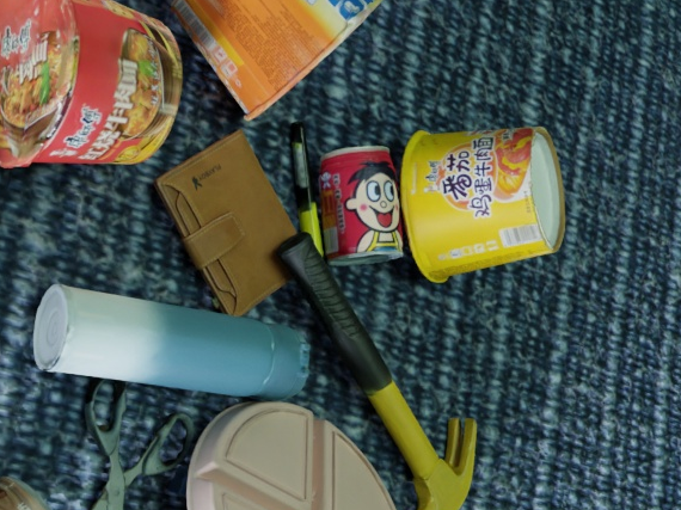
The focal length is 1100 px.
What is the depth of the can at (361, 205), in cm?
94.2
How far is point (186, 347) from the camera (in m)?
0.801
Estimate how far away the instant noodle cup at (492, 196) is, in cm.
96.0
